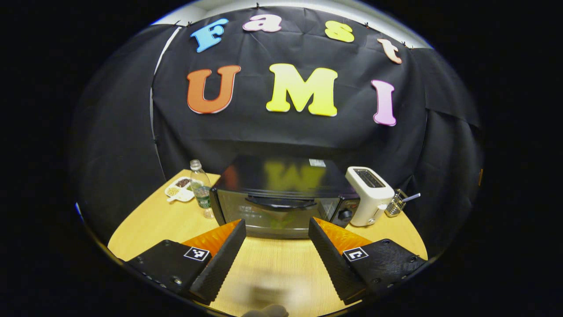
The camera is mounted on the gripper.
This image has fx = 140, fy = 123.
Compare the depth of pixel column 368, row 112 and pixel column 189, row 201. Which is farther?
=> pixel column 368, row 112
Is the camera closer to pixel column 361, row 214 than to pixel column 191, row 203? Return a boolean.
=> true
Which is the far one, pixel column 185, row 134 or pixel column 239, row 78?
=> pixel column 185, row 134
Tell me the distance from the camera to pixel column 372, row 121. Report lengths in centimeters.
=> 58.7 cm
Please give distance of pixel column 239, row 78 from pixel column 191, row 203. Report lengths in centimeters.
=> 65.5 cm
